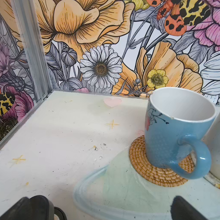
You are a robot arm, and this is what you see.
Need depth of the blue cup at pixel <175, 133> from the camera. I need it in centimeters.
17.4 cm
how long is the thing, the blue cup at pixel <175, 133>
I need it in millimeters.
115 mm
